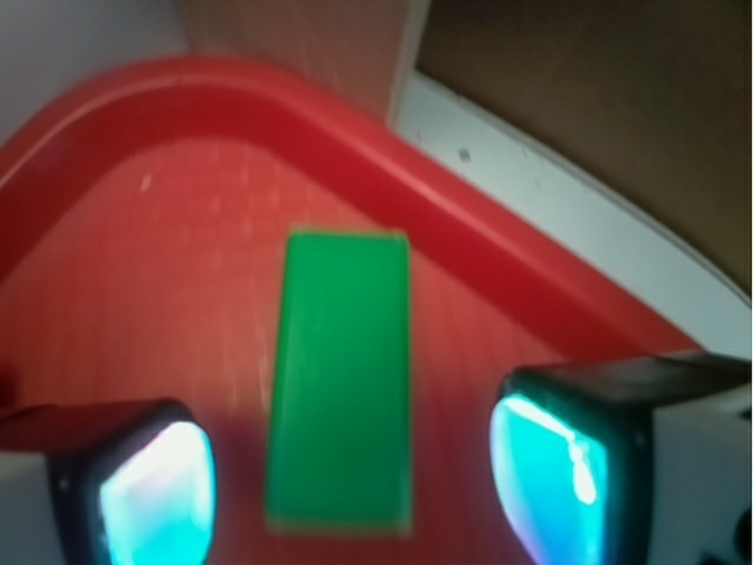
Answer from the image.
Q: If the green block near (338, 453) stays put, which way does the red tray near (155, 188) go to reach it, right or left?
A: right
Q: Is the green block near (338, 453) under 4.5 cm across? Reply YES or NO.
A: YES
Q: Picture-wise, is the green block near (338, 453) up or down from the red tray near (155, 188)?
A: down
